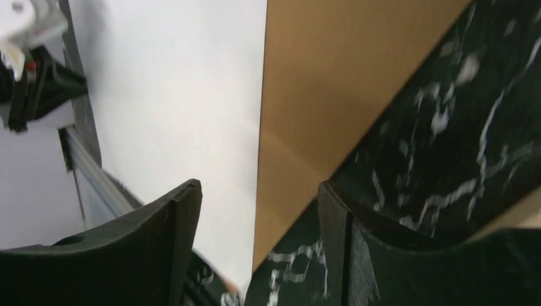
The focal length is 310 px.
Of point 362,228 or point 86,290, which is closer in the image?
point 86,290

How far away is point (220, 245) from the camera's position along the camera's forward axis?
27.4 cm

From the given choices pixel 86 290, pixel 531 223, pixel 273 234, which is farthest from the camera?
pixel 273 234

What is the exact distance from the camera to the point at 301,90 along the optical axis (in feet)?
0.534

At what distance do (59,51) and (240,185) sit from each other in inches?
14.20

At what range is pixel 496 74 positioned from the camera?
0.346ft

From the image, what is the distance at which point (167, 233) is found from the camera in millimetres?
98

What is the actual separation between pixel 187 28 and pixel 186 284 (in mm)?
296

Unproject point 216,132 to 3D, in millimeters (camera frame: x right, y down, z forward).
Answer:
(-40, -15, 226)

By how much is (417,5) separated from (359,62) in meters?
0.032

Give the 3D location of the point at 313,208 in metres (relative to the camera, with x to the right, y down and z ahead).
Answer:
(0.026, 0.034, 0.185)

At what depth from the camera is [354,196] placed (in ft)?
0.534

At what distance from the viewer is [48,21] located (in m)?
0.245

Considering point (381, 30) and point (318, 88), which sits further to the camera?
point (318, 88)

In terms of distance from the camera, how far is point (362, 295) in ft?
0.253

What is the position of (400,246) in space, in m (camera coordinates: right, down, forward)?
(0.028, 0.020, 0.066)

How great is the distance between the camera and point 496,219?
0.392 feet

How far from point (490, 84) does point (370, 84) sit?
0.149ft

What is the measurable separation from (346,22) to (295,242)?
0.460 ft

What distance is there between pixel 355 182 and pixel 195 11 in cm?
14.8

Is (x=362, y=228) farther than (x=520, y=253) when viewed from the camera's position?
Yes

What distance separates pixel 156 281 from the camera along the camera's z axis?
0.294 ft

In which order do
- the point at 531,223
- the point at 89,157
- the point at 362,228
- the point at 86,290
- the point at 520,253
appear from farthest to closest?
the point at 89,157, the point at 531,223, the point at 362,228, the point at 86,290, the point at 520,253
